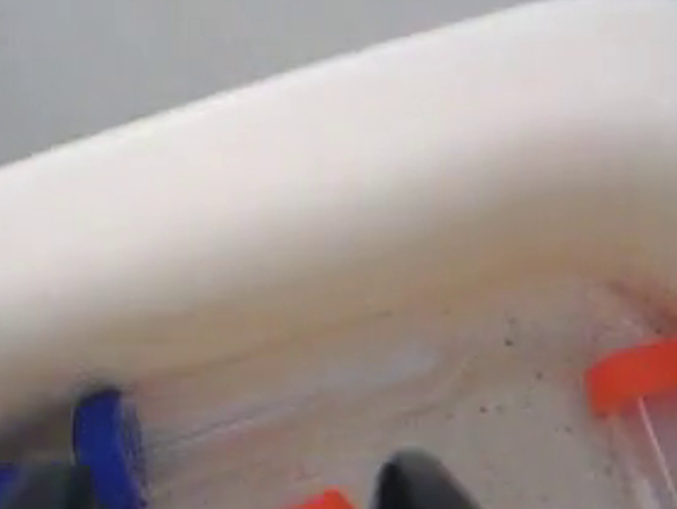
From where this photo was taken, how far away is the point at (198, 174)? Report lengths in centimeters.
26.4 centimeters
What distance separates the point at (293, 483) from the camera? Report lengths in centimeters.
35.4 centimeters
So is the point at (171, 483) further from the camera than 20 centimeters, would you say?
yep
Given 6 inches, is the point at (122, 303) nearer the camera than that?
nope
